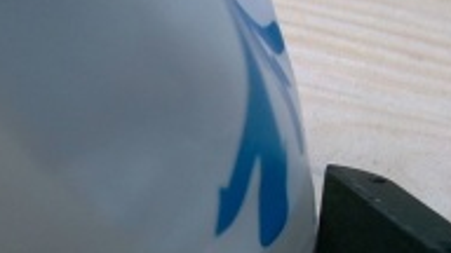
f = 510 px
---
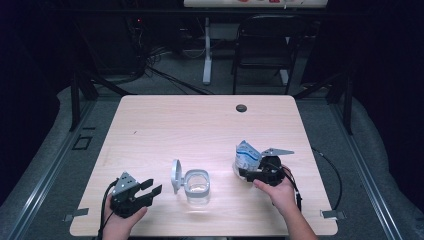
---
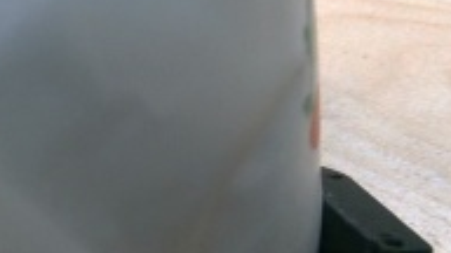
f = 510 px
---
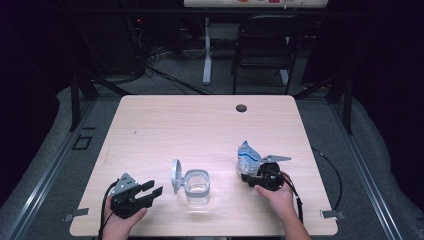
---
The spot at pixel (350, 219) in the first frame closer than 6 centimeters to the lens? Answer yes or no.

no

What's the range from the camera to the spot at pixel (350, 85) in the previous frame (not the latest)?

approximately 14.1 centimeters

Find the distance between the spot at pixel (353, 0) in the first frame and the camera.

approximately 21.2 centimeters

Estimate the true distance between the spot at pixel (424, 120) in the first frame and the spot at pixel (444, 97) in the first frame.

approximately 1.2 centimeters

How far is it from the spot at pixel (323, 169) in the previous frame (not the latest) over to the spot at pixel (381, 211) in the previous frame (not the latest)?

approximately 2.9 centimeters

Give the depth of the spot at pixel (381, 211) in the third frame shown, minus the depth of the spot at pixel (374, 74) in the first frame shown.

-10.6 centimeters

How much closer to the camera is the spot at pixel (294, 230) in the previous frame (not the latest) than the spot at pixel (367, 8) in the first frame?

12.7 centimeters

